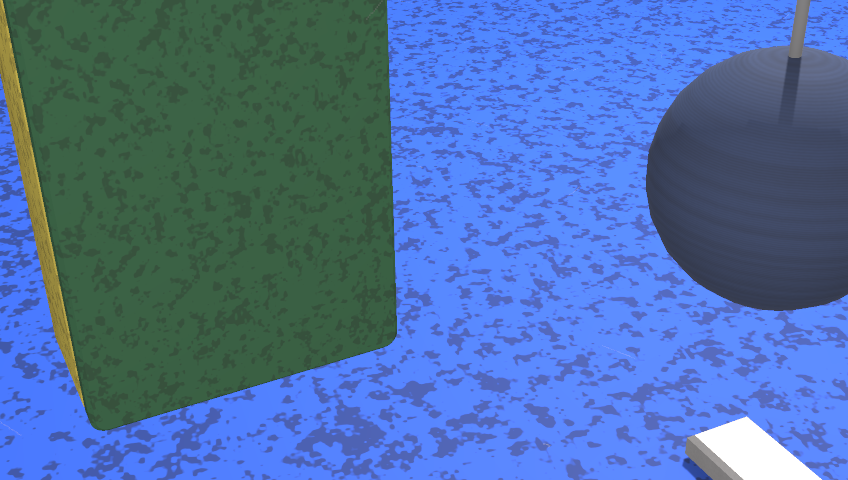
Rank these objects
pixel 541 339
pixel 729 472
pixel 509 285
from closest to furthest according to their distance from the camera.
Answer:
pixel 729 472 < pixel 541 339 < pixel 509 285

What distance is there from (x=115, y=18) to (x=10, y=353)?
36.7cm

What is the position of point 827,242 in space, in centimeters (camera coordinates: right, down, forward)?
(9.2, 0.1, 26.0)

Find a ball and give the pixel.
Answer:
(757, 179)

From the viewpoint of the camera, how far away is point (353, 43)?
0.217 m

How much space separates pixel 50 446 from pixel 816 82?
338mm

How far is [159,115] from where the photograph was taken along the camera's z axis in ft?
0.672

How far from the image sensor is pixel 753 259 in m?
0.266

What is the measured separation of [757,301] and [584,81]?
1.803 feet

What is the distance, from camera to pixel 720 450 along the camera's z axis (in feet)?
1.445

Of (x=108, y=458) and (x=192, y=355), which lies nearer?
(x=192, y=355)

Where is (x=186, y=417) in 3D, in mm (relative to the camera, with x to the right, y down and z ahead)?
(-100, 75, 480)

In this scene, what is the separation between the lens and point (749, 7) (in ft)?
3.140

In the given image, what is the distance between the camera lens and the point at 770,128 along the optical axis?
259 millimetres

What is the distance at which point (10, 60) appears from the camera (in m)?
0.200

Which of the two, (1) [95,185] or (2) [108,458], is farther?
(2) [108,458]

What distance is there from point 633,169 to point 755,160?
43.1 cm

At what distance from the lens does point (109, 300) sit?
0.711 ft
